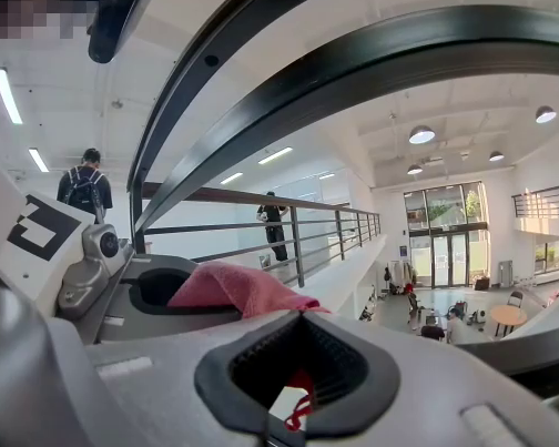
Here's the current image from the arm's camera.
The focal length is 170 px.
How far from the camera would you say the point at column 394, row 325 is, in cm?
356 centimetres
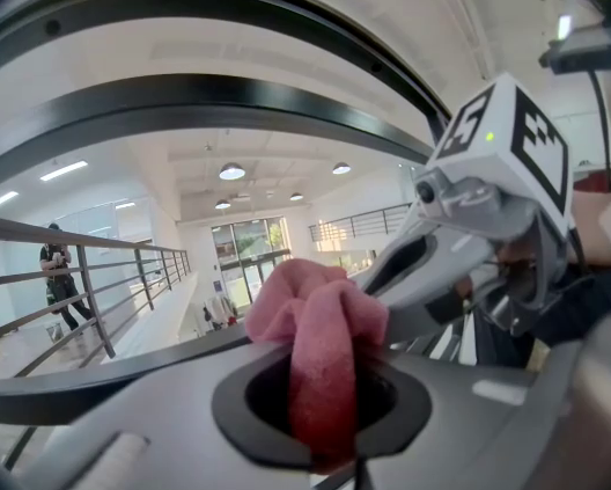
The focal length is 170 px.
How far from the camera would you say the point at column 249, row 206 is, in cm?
719 centimetres
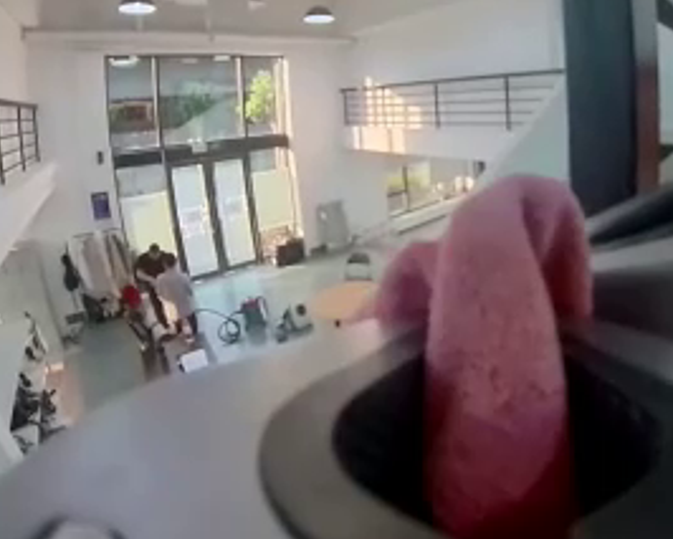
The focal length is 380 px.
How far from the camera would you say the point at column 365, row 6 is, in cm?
595 centimetres
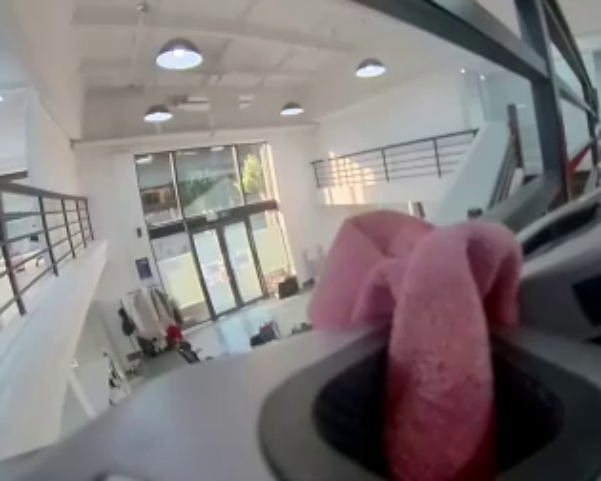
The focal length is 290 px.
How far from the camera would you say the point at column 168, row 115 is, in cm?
513 centimetres
